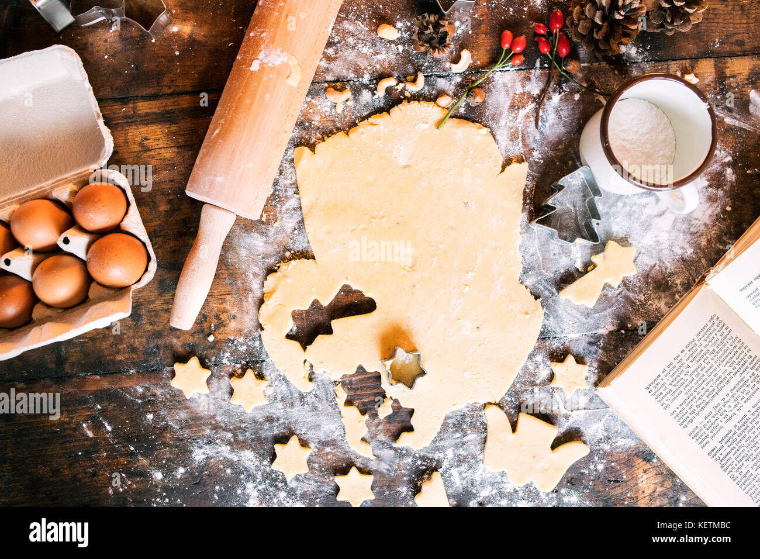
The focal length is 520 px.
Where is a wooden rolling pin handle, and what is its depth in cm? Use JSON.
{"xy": [200, 266], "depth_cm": 38.9}
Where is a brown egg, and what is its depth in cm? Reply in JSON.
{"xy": [40, 224], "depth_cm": 37.1}
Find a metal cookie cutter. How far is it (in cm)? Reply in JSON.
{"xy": [572, 209], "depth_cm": 43.1}
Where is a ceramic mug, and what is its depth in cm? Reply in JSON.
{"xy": [684, 130], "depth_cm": 40.2}
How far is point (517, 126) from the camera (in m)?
0.43
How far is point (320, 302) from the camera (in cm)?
43.9
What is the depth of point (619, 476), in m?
0.45
